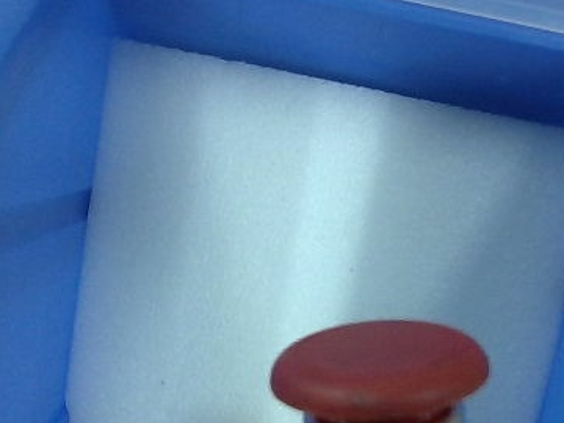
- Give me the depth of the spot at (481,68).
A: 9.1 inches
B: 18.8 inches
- A
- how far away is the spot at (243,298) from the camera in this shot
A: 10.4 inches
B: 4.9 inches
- A
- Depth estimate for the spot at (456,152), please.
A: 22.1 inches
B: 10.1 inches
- B
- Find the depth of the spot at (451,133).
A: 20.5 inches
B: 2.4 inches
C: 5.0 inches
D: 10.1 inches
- D
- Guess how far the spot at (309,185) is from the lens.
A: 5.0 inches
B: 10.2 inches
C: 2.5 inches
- B
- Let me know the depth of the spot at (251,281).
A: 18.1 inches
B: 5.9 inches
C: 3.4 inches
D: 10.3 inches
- D
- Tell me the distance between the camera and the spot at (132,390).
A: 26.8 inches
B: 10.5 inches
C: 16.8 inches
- B
